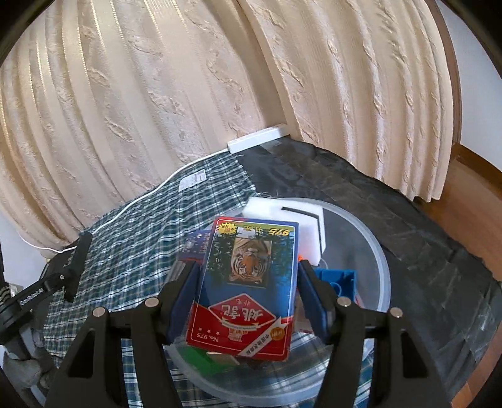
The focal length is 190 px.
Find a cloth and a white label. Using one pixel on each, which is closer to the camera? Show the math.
Cloth: pixel (131, 255), depth ≈ 31.9 cm
White label: pixel (197, 177), depth ≈ 48.7 cm
Compare the depths: 31.9 < 48.7
Answer: cloth
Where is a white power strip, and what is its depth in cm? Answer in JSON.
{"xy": [270, 133], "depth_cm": 52.2}
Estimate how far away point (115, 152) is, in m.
0.452
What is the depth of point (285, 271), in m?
0.105
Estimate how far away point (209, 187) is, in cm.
41.3
